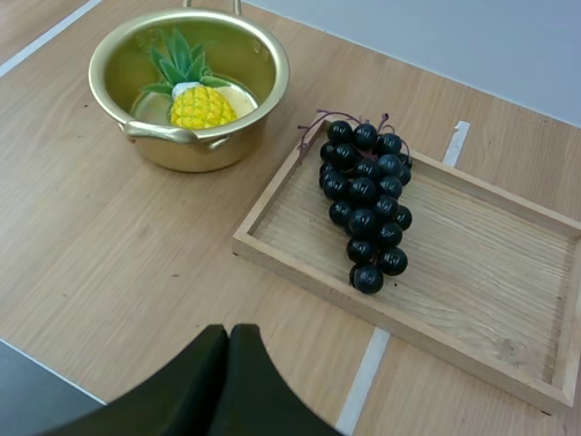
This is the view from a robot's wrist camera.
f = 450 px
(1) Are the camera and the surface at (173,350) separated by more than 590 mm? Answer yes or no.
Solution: No.
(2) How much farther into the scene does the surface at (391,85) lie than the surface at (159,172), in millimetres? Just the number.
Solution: 89
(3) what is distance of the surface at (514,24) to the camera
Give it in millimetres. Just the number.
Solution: 429
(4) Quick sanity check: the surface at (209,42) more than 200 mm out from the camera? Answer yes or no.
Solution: Yes.
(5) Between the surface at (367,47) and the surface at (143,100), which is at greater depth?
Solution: surface at (367,47)
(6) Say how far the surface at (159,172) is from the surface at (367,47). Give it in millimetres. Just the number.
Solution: 285
